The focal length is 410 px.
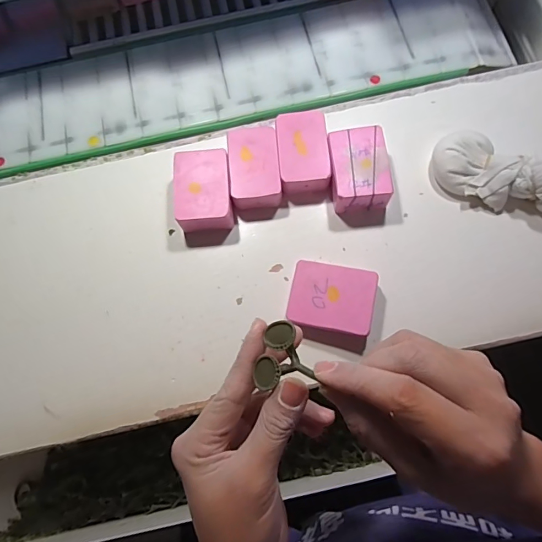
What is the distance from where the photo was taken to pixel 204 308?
1.199 feet

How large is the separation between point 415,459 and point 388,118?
320 mm

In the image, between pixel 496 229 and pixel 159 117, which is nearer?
pixel 496 229

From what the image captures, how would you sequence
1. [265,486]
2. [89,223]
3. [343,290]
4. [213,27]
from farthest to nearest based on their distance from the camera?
1. [213,27]
2. [89,223]
3. [343,290]
4. [265,486]

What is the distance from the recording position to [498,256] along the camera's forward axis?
365 mm

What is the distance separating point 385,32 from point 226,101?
0.602ft

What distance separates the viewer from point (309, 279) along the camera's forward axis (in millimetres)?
349

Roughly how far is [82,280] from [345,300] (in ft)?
0.781

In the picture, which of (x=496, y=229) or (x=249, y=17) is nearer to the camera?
(x=496, y=229)

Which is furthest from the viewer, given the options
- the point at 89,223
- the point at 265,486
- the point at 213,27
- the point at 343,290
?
the point at 213,27

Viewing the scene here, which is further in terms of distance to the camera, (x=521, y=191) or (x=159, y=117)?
(x=159, y=117)

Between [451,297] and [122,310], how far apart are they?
29.4cm

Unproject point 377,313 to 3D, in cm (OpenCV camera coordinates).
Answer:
(9.2, 3.7, 35.5)

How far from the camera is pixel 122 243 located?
384 millimetres

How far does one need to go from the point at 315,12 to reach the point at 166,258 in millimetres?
312

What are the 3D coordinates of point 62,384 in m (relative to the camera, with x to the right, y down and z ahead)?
(-0.181, 0.098, 0.355)

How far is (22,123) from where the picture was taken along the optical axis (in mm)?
417

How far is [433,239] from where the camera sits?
0.373m

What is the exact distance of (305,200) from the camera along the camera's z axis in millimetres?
388

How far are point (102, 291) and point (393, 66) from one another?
1.180 feet

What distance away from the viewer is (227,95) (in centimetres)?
41.5

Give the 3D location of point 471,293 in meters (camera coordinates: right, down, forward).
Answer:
(0.177, 0.020, 0.361)

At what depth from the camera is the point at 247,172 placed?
369mm
